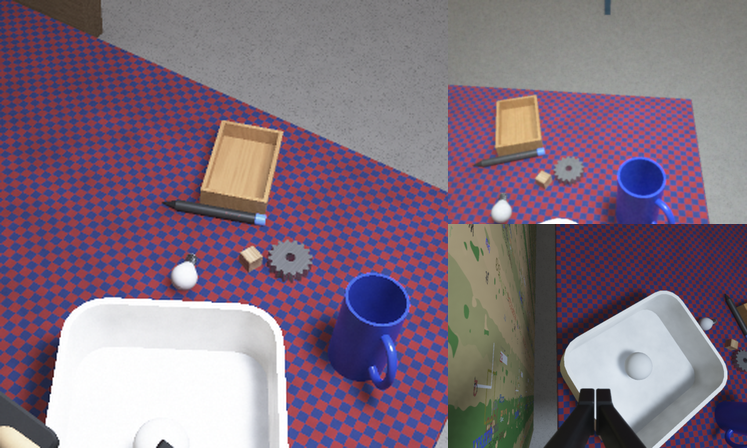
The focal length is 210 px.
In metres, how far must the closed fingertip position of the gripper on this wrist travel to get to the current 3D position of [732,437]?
0.51

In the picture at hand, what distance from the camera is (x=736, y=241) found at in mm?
653

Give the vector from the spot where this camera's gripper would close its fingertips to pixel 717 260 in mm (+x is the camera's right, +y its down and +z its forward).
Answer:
(348, -255, 493)

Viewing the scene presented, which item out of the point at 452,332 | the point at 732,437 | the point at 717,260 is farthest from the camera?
the point at 717,260

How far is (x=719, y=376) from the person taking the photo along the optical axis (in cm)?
42.2

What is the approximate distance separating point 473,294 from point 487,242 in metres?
0.07

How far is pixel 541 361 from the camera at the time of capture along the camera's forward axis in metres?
1.33

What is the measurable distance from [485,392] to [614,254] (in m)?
0.45

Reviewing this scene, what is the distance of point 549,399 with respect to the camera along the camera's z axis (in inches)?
50.58

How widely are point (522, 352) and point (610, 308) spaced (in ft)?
0.87

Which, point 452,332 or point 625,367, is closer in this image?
point 452,332

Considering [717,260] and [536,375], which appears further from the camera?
[536,375]

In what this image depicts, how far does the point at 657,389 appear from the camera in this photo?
1.519ft

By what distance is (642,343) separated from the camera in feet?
1.58

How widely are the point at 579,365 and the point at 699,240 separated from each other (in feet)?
1.65

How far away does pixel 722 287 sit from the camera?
590 mm

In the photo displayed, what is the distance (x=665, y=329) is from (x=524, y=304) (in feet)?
1.25

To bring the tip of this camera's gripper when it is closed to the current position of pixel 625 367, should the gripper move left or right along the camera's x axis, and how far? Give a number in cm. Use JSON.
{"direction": "right", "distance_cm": 5.8}

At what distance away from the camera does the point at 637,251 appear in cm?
55.0

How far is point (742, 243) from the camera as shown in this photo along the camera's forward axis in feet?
2.15

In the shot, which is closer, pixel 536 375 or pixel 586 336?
pixel 586 336

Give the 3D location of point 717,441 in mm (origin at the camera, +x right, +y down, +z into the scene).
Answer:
(265, 232, 469)

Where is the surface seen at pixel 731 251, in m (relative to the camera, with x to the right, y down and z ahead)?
(0.401, -0.254, 0.636)

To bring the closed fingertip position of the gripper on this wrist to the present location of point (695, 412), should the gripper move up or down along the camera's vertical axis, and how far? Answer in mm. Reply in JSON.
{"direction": "down", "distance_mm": 98}

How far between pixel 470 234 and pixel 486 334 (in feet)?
0.29

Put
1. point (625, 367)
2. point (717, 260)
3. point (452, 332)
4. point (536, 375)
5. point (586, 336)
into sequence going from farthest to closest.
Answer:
point (536, 375)
point (717, 260)
point (625, 367)
point (586, 336)
point (452, 332)

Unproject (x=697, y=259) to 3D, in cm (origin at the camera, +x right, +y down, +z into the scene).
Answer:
(27.9, -21.3, 59.3)
